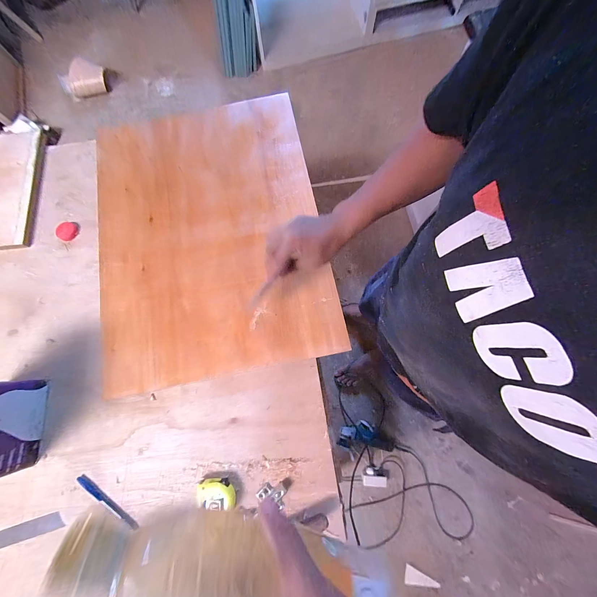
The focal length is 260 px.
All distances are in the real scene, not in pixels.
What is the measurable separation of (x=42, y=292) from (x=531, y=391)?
880 millimetres

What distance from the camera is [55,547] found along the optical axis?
0.476m

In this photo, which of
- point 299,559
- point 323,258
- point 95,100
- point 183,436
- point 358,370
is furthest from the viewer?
point 95,100

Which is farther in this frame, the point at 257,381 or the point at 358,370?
the point at 358,370

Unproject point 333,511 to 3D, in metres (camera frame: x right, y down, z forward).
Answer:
(0.065, 0.392, 0.483)

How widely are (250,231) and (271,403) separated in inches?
15.17

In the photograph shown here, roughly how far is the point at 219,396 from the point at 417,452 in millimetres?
1159

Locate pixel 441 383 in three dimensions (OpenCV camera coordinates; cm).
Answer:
(16.4, 9.8, 30.2)

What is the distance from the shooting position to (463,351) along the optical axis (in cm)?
24.6

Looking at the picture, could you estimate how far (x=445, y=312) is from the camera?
0.824 feet

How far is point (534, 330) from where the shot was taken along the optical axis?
0.179 meters

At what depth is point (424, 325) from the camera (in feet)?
0.950

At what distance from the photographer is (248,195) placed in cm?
61.6

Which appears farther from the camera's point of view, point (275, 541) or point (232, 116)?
point (232, 116)

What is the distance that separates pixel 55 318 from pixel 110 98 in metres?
2.161

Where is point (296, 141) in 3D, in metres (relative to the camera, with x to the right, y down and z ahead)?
(-0.006, -0.379, 0.634)

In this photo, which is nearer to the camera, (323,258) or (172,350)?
(323,258)

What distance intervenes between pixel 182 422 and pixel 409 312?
1.592 ft

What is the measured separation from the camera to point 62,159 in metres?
0.689

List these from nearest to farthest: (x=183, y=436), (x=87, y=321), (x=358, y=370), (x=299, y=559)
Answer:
1. (x=299, y=559)
2. (x=183, y=436)
3. (x=87, y=321)
4. (x=358, y=370)

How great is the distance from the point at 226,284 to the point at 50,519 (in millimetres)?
550

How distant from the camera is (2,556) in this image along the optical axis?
479 mm

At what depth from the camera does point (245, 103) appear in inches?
27.23
